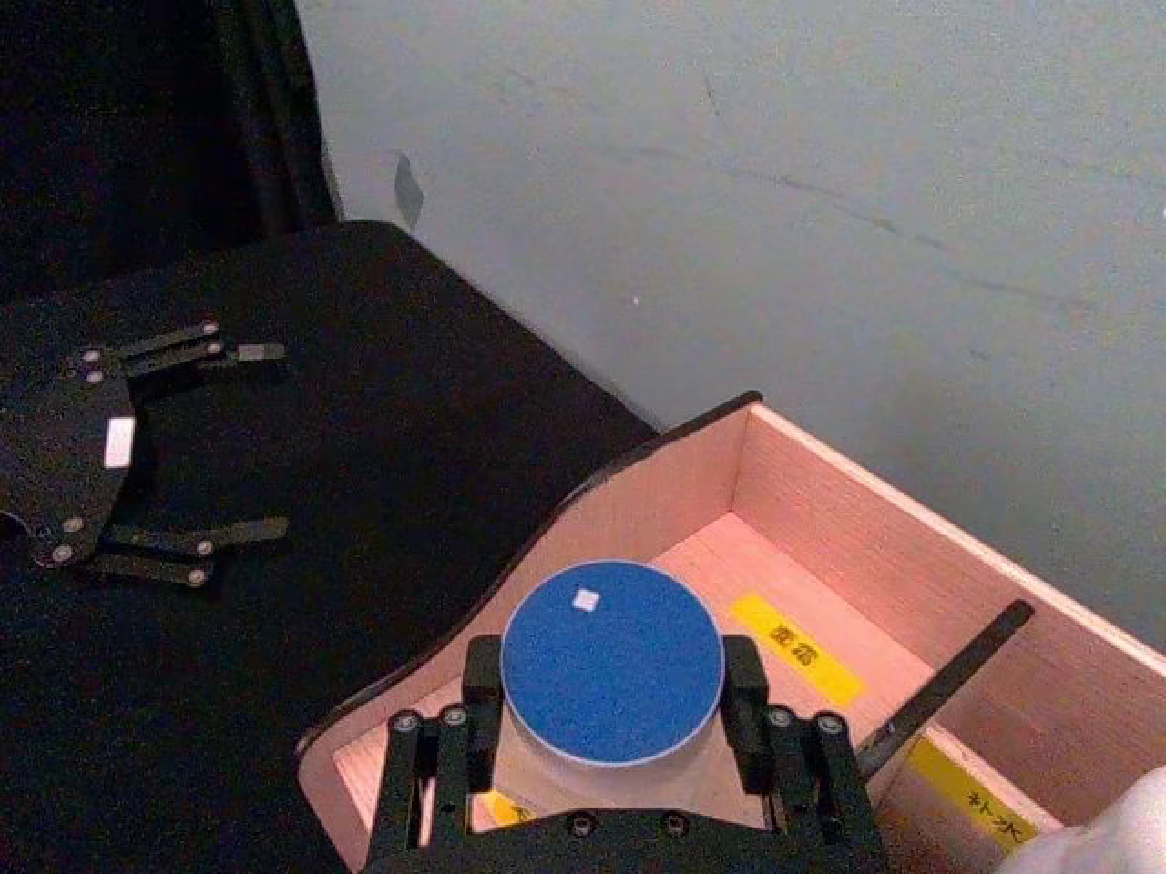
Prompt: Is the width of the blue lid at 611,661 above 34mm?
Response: Yes

